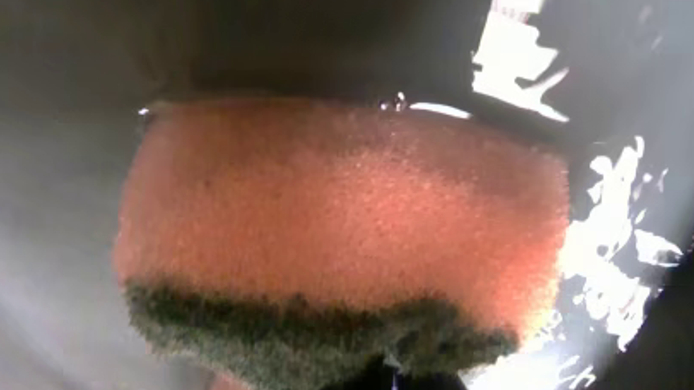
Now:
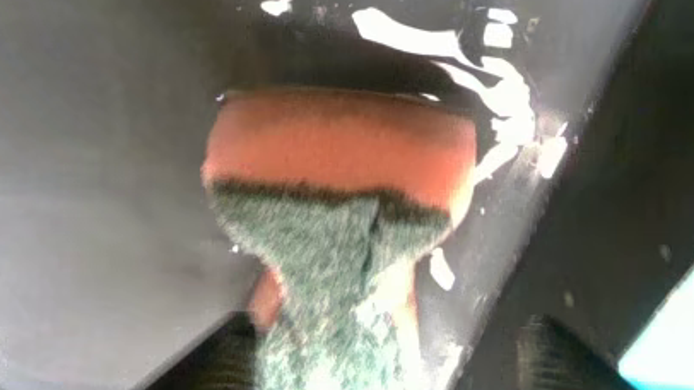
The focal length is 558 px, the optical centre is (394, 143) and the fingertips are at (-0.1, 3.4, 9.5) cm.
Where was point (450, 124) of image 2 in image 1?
[532, 163]
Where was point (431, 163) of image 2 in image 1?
[502, 248]
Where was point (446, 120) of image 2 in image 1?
[527, 156]
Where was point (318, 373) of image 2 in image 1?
out of view
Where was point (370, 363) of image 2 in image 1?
out of view
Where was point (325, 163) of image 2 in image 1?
[332, 253]
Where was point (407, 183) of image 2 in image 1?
[465, 292]
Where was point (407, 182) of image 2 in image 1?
[465, 288]
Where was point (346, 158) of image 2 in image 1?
[366, 242]
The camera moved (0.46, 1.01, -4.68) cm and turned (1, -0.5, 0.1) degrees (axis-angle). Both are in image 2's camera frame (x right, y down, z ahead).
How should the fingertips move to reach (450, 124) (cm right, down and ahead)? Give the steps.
Match in image 1: (532, 163)
Lens distortion: small
Corrected for the turn = (532, 163) rotated by (-1, 0.5, -0.1) degrees = (537, 173)
Disparity in x = 537 - 450 = 87 px
Pixels from centre = 537 - 394 = 143 px
Depth = (focal length * move right - pixels from centre * move ahead) / disparity = (558 * 0.46 - 143 * (-4.68)) / 87 = (256.68 - (-669.24)) / 87 = 925.92 / 87 = 10.6 cm
Right of the camera = (x - centre x) * depth / focal length = (450 - 394) * 10.6 / 558 = 1.1 cm
Down from the camera = (y - centre y) * depth / focal length = (124 - 143) * 10.6 / 558 = -0.4 cm
From the fingertips = (right, down, depth) - fingertips = (1.1, -0.4, 10.6) - (-0.1, 3.4, 9.5) = (1.2, -3.8, 1.1) cm
If I closed now, would that point be between the fingertips? no
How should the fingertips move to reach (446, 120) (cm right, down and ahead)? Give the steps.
Match in image 1: (527, 156)
Lens distortion: small
Corrected for the turn = (527, 156) rotated by (-1, 0.5, -0.1) degrees = (532, 166)
Disparity in x = 532 - 446 = 86 px
Pixels from centre = 532 - 394 = 138 px
Depth = (focal length * move right - pixels from centre * move ahead) / disparity = (558 * 0.46 - 138 * (-4.68)) / 86 = (256.68 - (-645.84)) / 86 = 902.52 / 86 = 10.5 cm
Right of the camera = (x - centre x) * depth / focal length = (446 - 394) * 10.5 / 558 = 1.0 cm
Down from the camera = (y - centre y) * depth / focal length = (120 - 143) * 10.5 / 558 = -0.4 cm
From the fingertips = (right, down, depth) - fingertips = (1.0, -0.4, 10.5) - (-0.1, 3.4, 9.5) = (1.1, -3.8, 1.0) cm
If I closed now, would that point be between the fingertips? no
